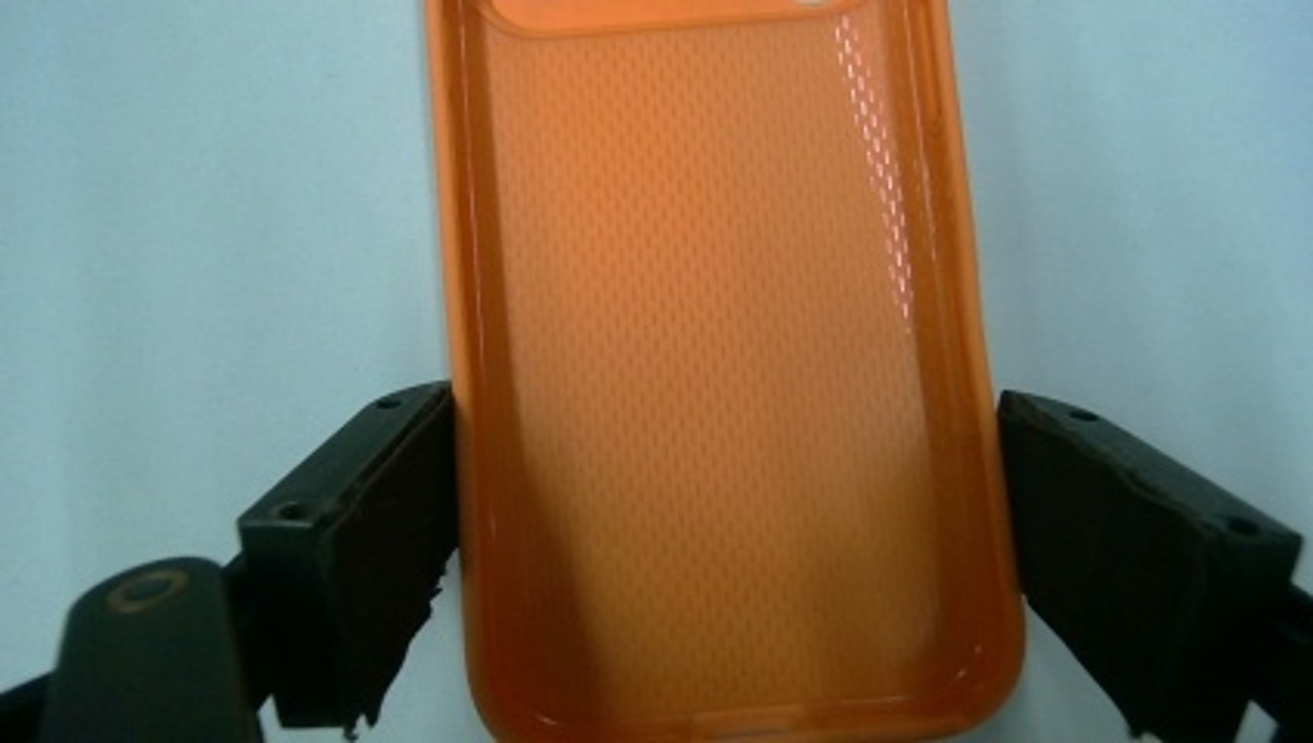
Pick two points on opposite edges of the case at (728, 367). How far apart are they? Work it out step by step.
True size ≈ 7.2 cm
Edge pixels: (455, 385), (984, 351)
Size in pixels = √((984 - 455)² + (385 - 351)²) = 530 px
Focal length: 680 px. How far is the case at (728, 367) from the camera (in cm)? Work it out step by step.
Distance from the camera = focal length × true size / size in pixels = 680 × 7.2 / 530 = 9.2 cm
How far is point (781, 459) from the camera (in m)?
0.096
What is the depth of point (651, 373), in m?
0.097
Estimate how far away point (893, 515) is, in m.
0.095
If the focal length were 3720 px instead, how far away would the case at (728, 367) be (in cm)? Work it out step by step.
Distance from the camera = focal length × true size / size in pixels = 3720 × 7.2 / 530 = 50.5 cm
